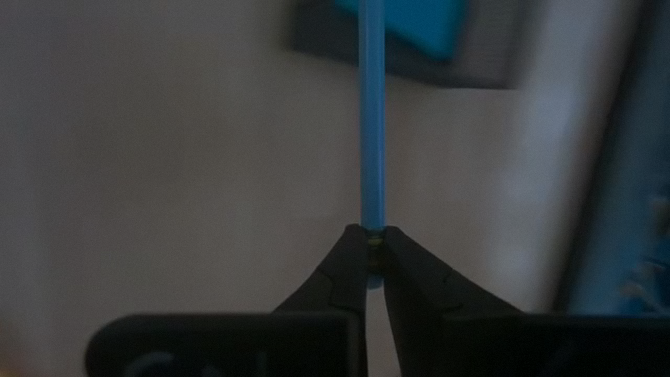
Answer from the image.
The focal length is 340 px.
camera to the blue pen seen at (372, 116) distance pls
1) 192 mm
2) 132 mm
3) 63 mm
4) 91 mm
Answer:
4
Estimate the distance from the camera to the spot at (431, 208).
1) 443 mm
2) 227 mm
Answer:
2
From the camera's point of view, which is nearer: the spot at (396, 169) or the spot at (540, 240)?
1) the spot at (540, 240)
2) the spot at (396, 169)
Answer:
2
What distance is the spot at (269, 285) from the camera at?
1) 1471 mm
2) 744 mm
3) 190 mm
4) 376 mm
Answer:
3
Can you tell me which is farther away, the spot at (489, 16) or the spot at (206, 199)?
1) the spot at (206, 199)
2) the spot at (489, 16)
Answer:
2
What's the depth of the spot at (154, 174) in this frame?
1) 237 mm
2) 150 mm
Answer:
2
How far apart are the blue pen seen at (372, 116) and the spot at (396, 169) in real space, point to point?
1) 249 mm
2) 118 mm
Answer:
2
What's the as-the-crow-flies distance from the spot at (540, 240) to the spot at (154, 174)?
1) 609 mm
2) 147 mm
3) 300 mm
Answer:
3
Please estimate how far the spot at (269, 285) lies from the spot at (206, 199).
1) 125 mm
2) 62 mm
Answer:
2
